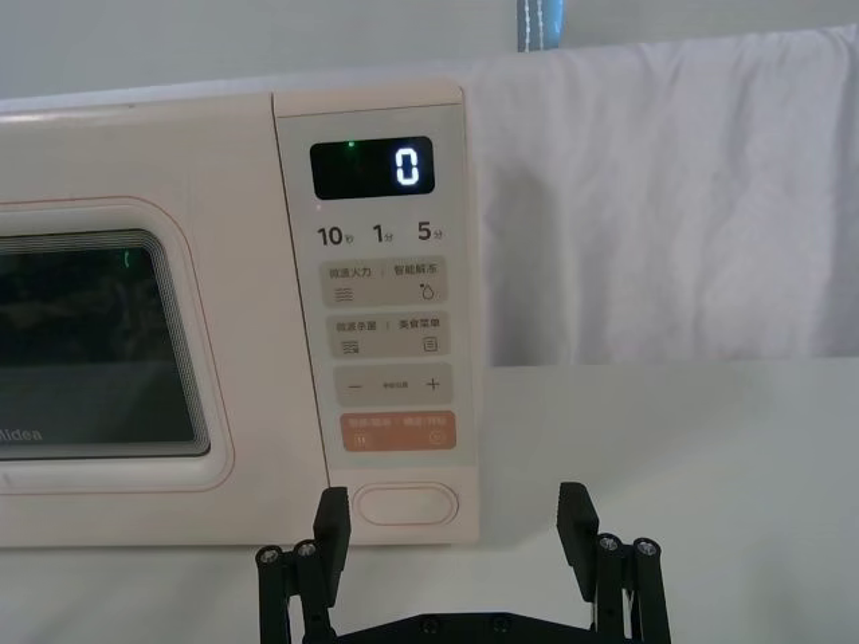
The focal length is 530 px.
<question>Measure the orange key for me, longest side. A rough figure will do. Tell me briefly.</question>
<answer>Approximately 2 inches.</answer>
<question>Give me the depth of the button. A rough figure will do. Tell me briefly.</question>
<answer>That's 11 inches.</answer>
